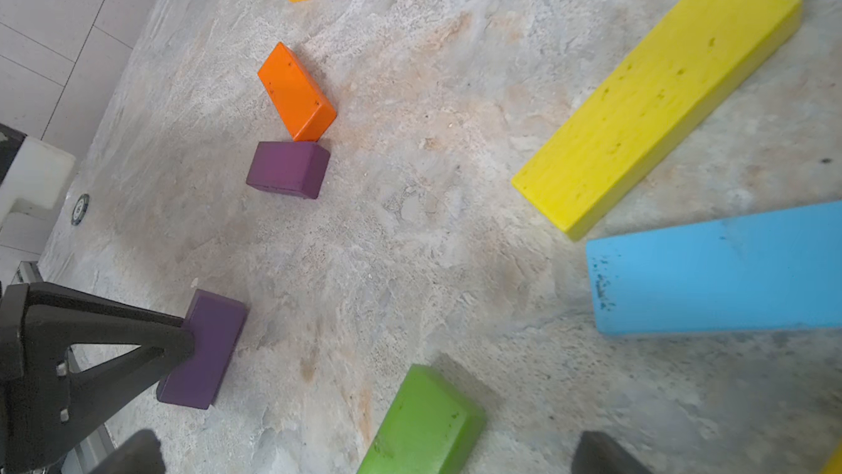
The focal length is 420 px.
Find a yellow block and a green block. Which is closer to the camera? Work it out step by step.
Yellow block: pixel (735, 16), depth ≈ 13.2 cm
Green block: pixel (433, 422), depth ≈ 15.5 cm
Compare the depths: 13.2 < 15.5
Closer to the camera: yellow block
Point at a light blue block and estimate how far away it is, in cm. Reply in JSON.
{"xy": [697, 280], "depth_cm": 11.8}
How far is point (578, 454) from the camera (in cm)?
9.2
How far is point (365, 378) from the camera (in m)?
0.195
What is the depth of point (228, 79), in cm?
38.7
